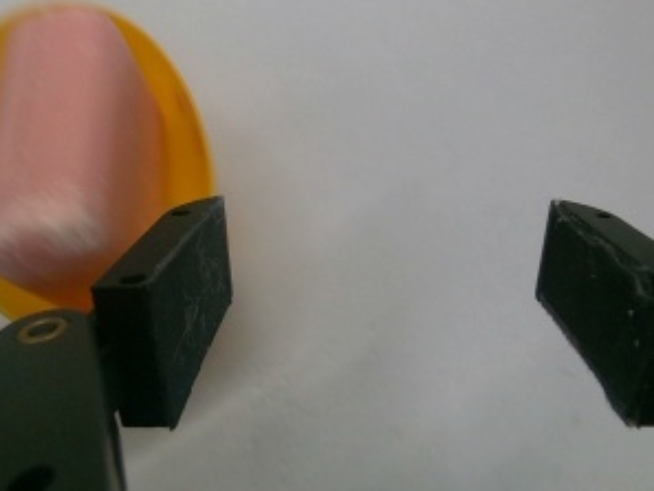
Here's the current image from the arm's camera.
The photo places the surface at x=586, y=459 at a depth of 6.6 inches.
Between the surface at x=382, y=353 and the surface at x=564, y=304, the one closer to the camera is the surface at x=564, y=304.
The distance between the lens and the surface at x=309, y=186 is 8.4 inches.
The distance from the camera to the surface at x=104, y=91 is 4.9 inches.
Along the camera's viewing axis, the surface at x=25, y=25 is 5.0 inches out.
